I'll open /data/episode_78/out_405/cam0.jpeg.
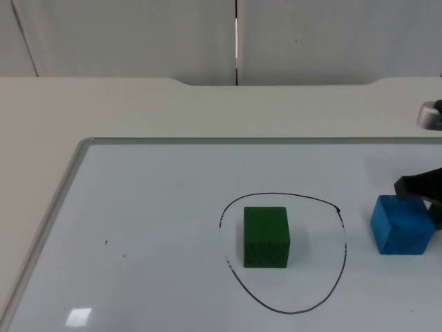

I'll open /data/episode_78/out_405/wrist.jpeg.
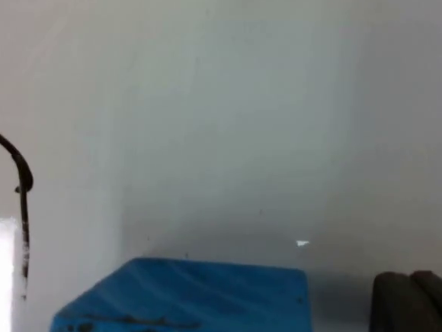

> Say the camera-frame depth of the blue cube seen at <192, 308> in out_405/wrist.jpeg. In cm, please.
9.7cm
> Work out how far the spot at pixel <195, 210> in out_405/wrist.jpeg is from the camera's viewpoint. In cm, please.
13.8cm
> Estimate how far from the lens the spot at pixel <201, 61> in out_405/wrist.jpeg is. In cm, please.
13.8cm
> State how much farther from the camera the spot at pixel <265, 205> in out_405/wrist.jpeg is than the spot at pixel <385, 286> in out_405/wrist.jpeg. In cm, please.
2.6cm
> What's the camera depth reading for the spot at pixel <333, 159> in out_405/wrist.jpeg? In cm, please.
13.2cm
